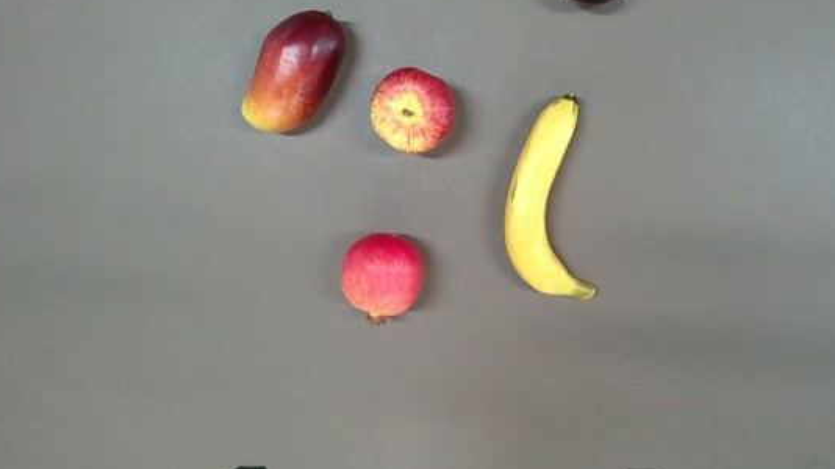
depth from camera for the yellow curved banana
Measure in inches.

~22.5 inches.

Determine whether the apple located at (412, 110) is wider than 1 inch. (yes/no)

Yes.

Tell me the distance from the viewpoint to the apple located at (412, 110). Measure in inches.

~20.4 inches.

